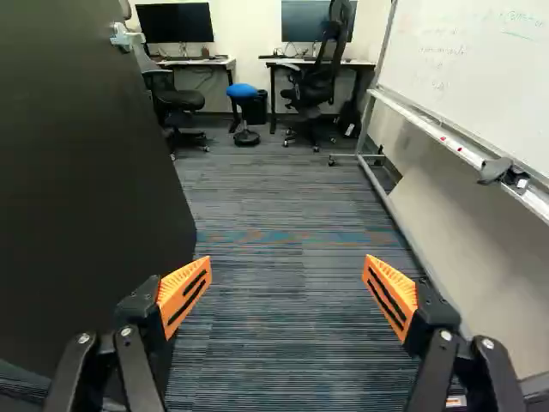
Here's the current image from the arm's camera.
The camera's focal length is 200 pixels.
Q1. is point <386, 339> further away than 2000 millimetres from cam
Reply YES or NO.
A1. NO.

Q2. What distance is point <122, 346> from the camera at? A rough figure will do. Don't use digits.
A2. Ninety-eight millimetres.

Q3. Who's farther from the camera here, point <170, 204> or point <195, 78>?
A3. Point <195, 78>.

Q4. Please tell me the depth of point <177, 339> as seen from the camera. A rough figure will do. Don't use digits.
A4. Eight hundred seventy-nine millimetres.

Q5. Point <76, 18> closer than 200 millimetres to the lens? Reply YES or NO.
A5. NO.

Q6. the depth at point <179, 46>? A rough figure will do. Don't use digits.
A6. Two thousand five hundred nine millimetres.

